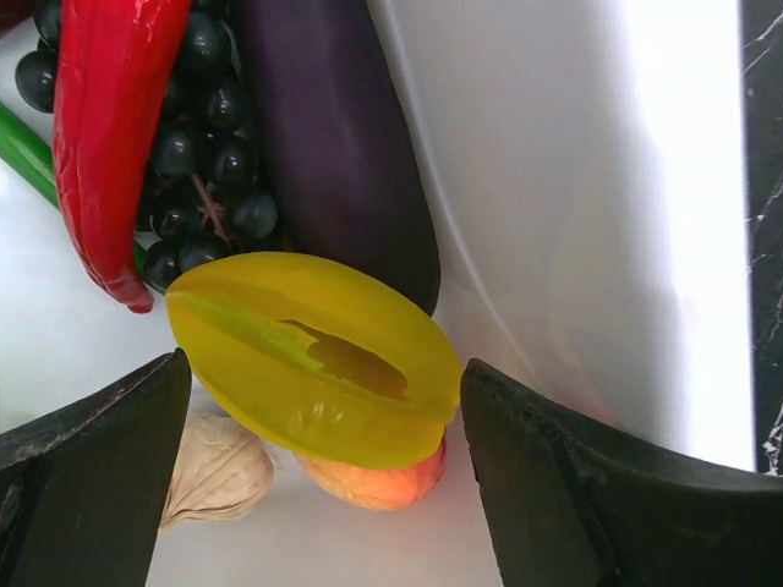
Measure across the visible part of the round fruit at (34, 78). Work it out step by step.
Real size ≈ 1.7 cm
Opposite edges: (32, 107), (37, 51)
Apparent size = √((37 - 32)² + (107 - 51)²) = 56 px
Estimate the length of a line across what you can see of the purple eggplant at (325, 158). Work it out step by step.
Real size ≈ 4.8 cm
Opposite edges: (266, 174), (408, 137)
Apparent size = √((408 - 266)² + (174 - 137)²) = 147 px
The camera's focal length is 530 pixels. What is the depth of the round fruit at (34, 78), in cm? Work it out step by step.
Distance = focal length · real size / apparent size = 530 · 1.7 / 56 = 16.1 cm
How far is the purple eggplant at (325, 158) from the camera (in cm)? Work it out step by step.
Distance = focal length · real size / apparent size = 530 · 4.8 / 147 = 17.3 cm
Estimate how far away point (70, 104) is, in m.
0.143
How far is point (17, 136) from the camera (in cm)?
18.3
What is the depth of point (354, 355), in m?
0.147
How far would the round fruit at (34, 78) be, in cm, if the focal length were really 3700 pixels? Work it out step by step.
Distance = focal length · real size / apparent size = 3700 · 1.7 / 56 = 112.3 cm
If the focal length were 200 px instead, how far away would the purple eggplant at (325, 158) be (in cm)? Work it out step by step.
Distance = focal length · real size / apparent size = 200 · 4.8 / 147 = 6.5 cm
